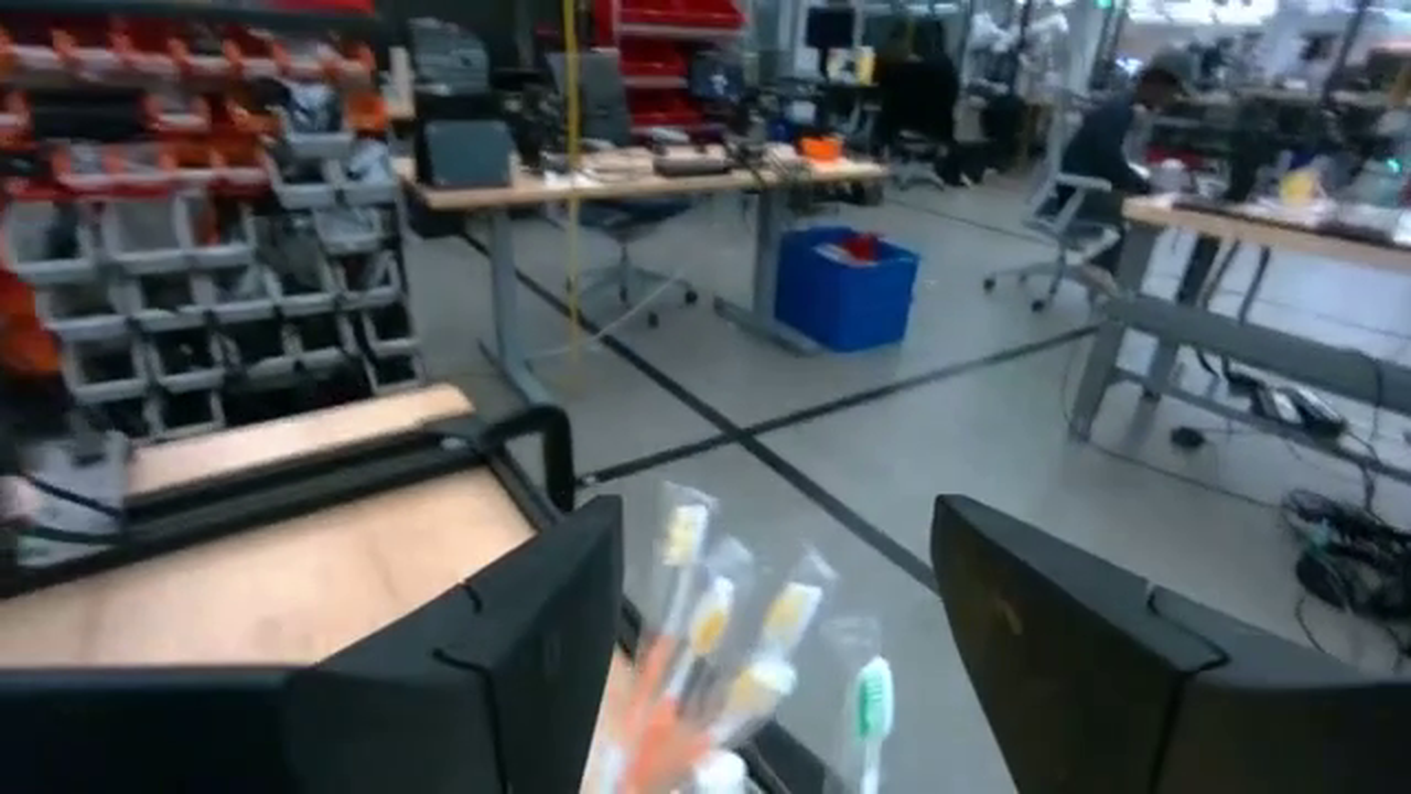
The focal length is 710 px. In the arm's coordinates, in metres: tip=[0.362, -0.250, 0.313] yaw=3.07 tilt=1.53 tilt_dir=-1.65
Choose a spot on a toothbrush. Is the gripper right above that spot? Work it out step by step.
Toothbrush: at (874, 676)
Where the gripper would land: below the image
Error right in the image: about 0.061 m
Error up in the image: about 0.119 m
Image right, in the arm's axes = (cos(yaw), sin(yaw)) = (cos(3.07), sin(3.07)) = (-0.997, 0.072)
Image up, in the arm's axes = (-sin(yaw), cos(yaw)) = (-0.072, -0.997)
Move = error right * image right + error up * image up = 0.061 * (-0.997, 0.072) + 0.119 * (-0.072, -0.997) = (-0.069, -0.114) m
New position = tip + move = (0.362, -0.250) + (-0.069, -0.114) = (0.293, -0.364) m
Length of the move = sqrt((-0.069)^2 + (-0.114)^2) = 0.133 m
Lined up (within 0.02 m)? 0.133 >= 0.02, so no
